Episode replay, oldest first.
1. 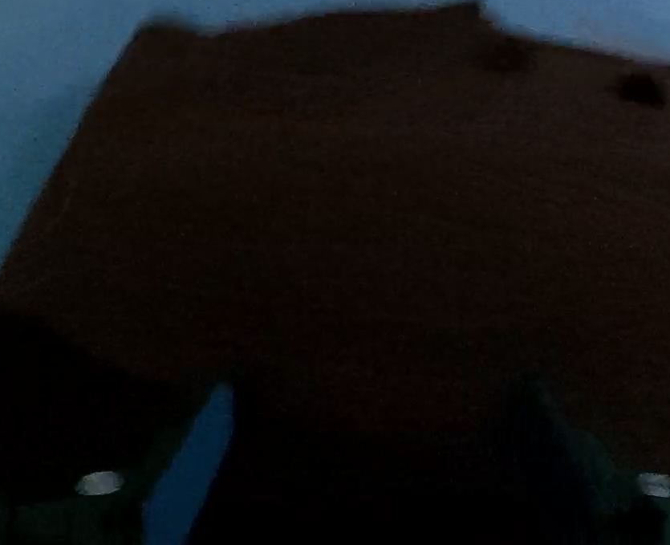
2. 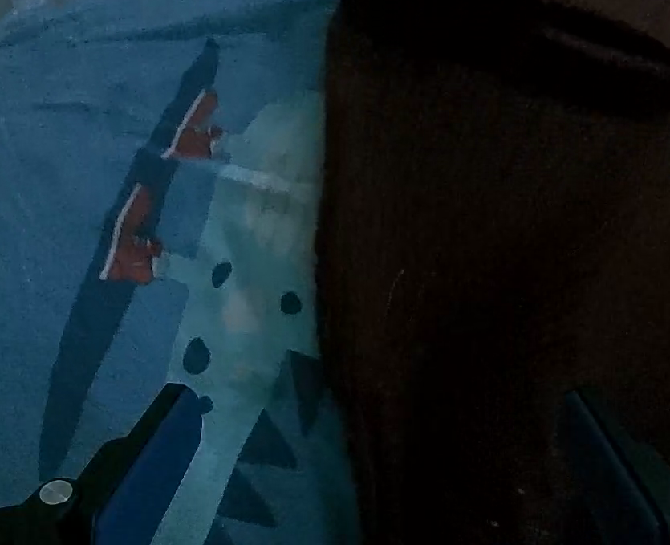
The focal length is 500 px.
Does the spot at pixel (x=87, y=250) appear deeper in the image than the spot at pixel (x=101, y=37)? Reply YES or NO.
NO
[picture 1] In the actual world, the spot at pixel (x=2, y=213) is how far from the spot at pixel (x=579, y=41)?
40.5 cm
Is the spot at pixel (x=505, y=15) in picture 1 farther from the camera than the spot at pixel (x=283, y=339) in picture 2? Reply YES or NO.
YES
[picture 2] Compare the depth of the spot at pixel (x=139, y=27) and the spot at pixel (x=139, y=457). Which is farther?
the spot at pixel (x=139, y=27)
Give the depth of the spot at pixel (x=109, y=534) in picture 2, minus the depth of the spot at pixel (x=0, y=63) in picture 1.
-28.1 cm
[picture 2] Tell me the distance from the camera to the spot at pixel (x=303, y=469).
16.8 cm
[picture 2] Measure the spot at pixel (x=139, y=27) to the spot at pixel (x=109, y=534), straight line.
32.0 cm
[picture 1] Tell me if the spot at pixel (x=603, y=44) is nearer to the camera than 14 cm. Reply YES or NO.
NO
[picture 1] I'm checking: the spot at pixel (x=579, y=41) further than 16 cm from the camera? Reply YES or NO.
YES
